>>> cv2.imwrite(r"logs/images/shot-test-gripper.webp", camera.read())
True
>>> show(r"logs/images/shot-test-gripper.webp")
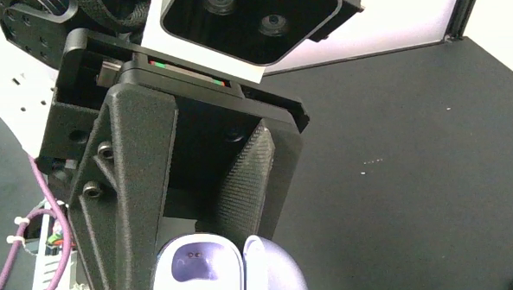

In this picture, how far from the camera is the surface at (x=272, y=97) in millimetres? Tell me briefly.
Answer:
The depth at the surface at (x=272, y=97) is 145mm.
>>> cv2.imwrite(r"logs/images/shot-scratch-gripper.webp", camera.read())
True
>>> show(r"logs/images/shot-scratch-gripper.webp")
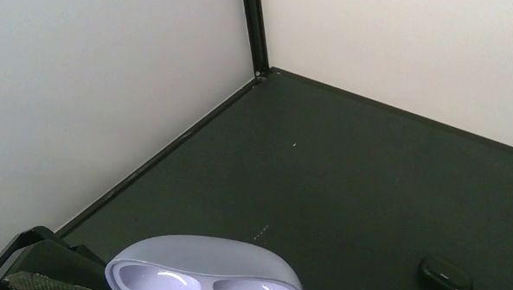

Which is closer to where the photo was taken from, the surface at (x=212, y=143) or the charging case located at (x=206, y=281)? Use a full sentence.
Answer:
Of the surface at (x=212, y=143) and the charging case located at (x=206, y=281), the lower depth value goes to the charging case located at (x=206, y=281).
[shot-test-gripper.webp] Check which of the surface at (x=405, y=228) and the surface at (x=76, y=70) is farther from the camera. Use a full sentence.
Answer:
Ranking the surface at (x=405, y=228) and the surface at (x=76, y=70) by depth, the farther comes out as the surface at (x=405, y=228).
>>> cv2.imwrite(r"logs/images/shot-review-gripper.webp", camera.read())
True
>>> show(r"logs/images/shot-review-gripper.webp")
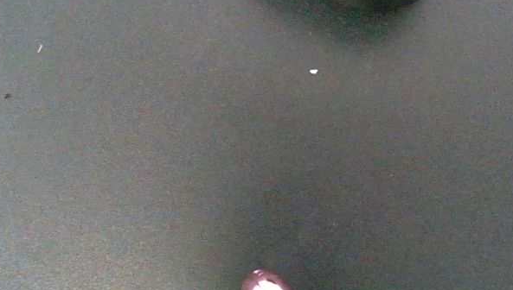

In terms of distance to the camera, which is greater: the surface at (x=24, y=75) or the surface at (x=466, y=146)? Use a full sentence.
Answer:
Between the surface at (x=24, y=75) and the surface at (x=466, y=146), the one lying at greater depth is the surface at (x=24, y=75).
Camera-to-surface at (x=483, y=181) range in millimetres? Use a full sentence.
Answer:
From where the picture was taken, the surface at (x=483, y=181) is about 107mm away.
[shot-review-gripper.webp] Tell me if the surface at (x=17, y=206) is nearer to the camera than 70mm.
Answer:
nope
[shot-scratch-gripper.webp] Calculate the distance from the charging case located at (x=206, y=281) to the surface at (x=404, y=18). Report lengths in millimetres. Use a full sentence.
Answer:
The charging case located at (x=206, y=281) and the surface at (x=404, y=18) sit about 641mm from each other.
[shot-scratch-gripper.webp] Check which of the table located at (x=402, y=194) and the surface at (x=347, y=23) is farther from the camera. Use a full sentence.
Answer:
Comparing how far the table located at (x=402, y=194) and the surface at (x=347, y=23) are from the camera, the farther is the surface at (x=347, y=23).
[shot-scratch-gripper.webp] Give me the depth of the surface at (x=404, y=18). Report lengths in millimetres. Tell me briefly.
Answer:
The depth at the surface at (x=404, y=18) is 631mm.
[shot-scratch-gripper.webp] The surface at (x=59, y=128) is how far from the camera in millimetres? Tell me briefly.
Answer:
Measured from the camera, the surface at (x=59, y=128) is 618mm away.
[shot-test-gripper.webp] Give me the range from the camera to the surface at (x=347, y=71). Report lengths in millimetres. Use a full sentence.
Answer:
The range from the camera to the surface at (x=347, y=71) is 715mm.
